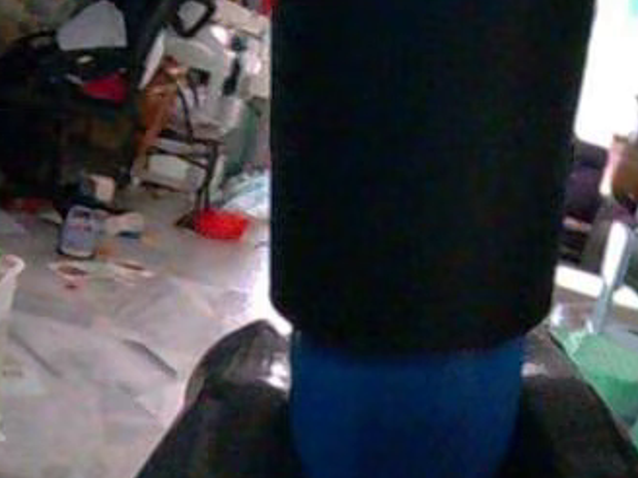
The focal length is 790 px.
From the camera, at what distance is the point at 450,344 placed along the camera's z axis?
2.40 inches

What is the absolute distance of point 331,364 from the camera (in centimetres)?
6.4

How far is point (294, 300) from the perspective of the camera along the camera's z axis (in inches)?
2.56

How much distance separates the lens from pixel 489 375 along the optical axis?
64mm

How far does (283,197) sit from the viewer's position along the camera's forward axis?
0.213 feet

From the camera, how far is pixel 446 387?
0.062 metres

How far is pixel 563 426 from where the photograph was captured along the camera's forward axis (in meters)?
0.069

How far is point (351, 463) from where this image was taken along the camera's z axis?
66mm
